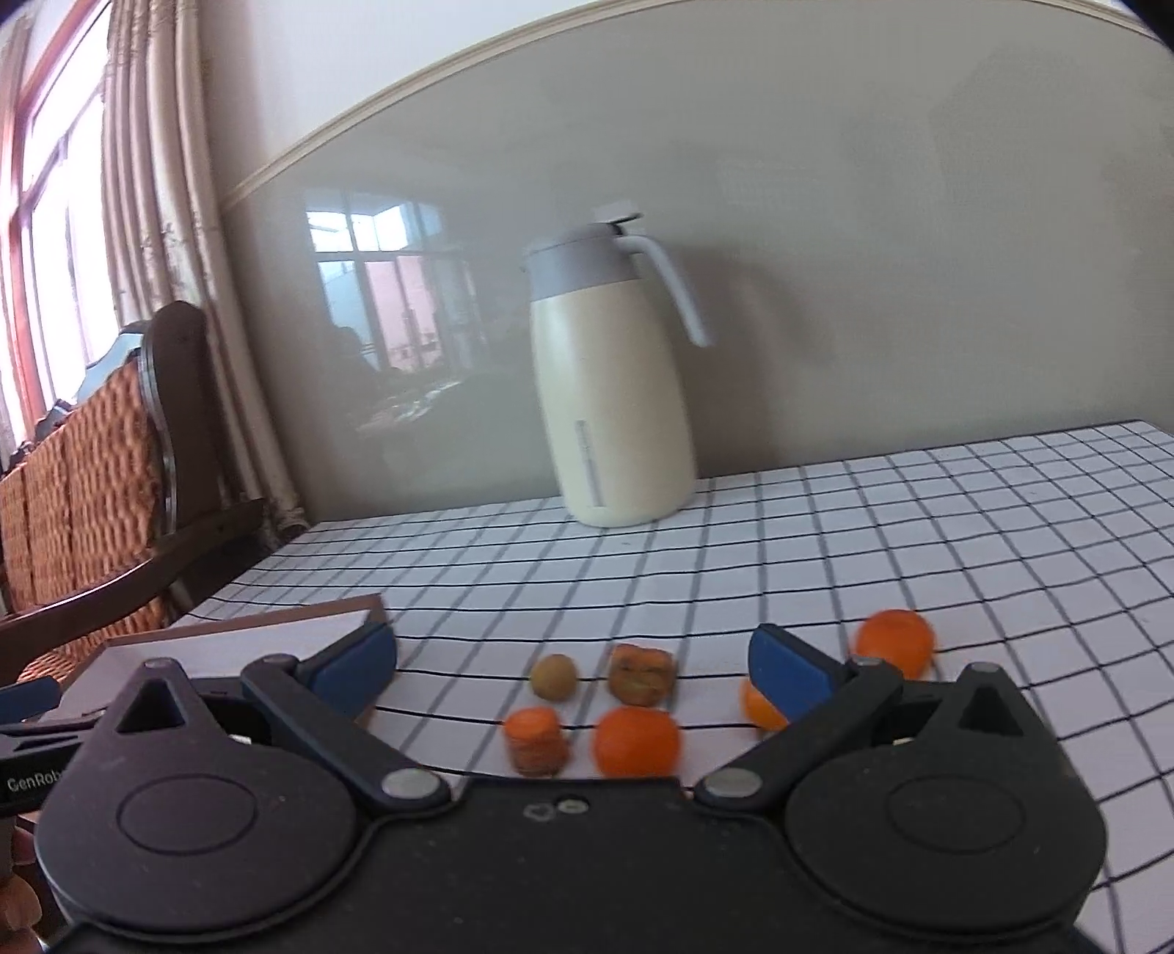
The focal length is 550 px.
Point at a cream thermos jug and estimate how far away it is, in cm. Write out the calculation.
Pixel: (609, 389)
Edge pixels: (605, 224), (644, 521)
Span in the image = sqrt((644 - 605)^2 + (521 - 224)^2) = 300 px
True span ≈ 26.9 cm
Depth = focal length * true span / span in the image = 550 * 26.9 / 300 = 49.3 cm
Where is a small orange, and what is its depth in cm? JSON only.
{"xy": [637, 743], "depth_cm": 21.1}
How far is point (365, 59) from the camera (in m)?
0.539
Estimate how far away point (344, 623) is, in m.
0.364
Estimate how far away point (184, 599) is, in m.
0.615
